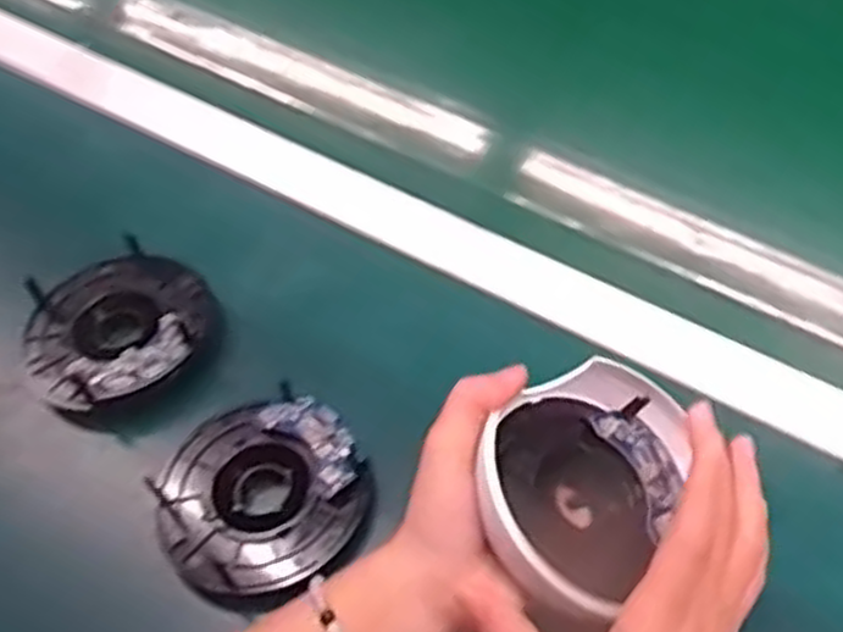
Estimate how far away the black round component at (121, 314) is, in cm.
52.8
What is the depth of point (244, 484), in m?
0.45
